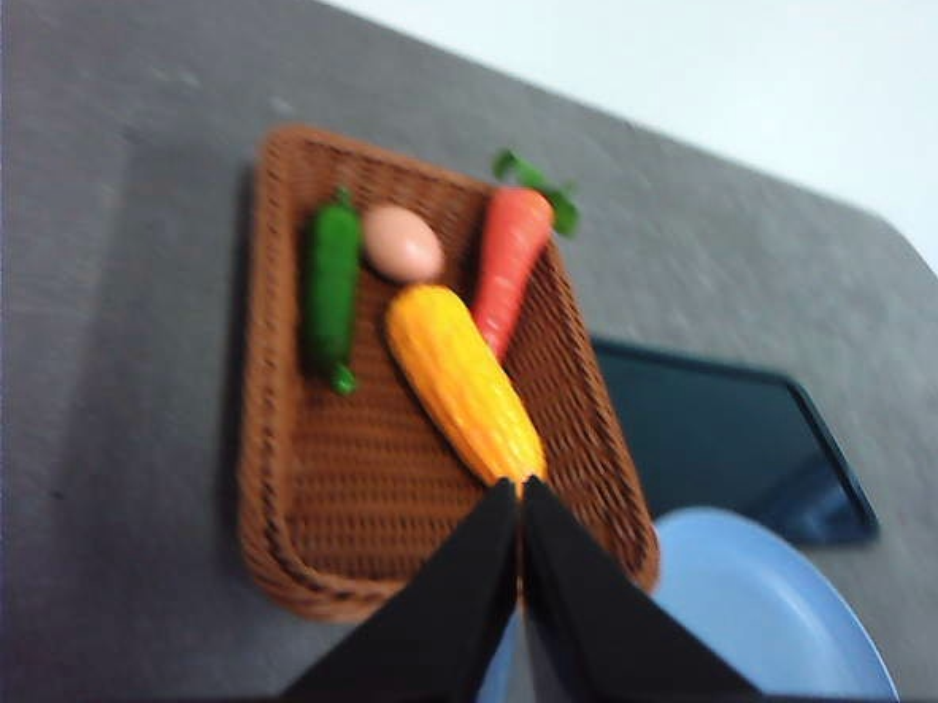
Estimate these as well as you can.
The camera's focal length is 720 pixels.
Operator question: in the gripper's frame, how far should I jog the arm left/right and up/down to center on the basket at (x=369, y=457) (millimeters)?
79 millimeters to the left, 124 millimeters down
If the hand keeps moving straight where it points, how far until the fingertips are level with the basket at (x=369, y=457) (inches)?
8.6 inches
